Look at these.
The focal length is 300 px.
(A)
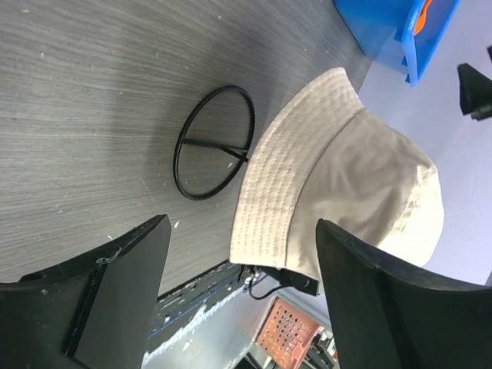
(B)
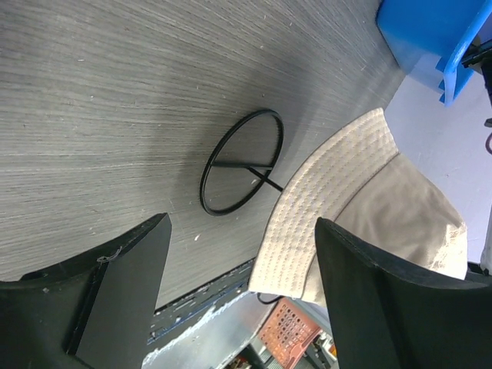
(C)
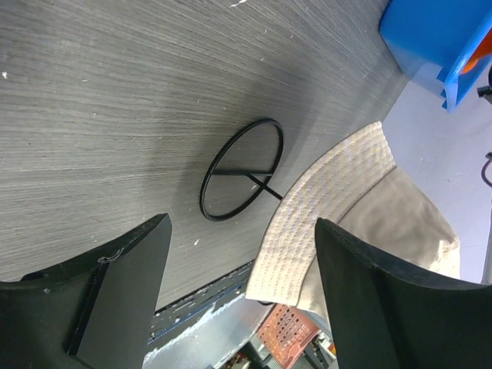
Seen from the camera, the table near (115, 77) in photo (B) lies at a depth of 18.2 centimeters.
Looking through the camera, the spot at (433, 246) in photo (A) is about 25.8 centimeters away.
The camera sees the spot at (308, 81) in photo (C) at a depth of 36.1 centimeters.
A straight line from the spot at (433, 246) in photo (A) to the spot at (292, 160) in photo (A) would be 14.4 centimeters long.
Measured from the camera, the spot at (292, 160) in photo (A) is 24.7 centimeters away.
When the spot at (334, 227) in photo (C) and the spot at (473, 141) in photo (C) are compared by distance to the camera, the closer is the spot at (334, 227) in photo (C).
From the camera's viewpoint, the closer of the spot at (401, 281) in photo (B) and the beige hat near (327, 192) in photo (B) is the spot at (401, 281) in photo (B).
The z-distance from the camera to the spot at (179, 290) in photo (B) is 42.2 centimeters.
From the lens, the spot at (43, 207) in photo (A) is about 21.5 centimeters away.
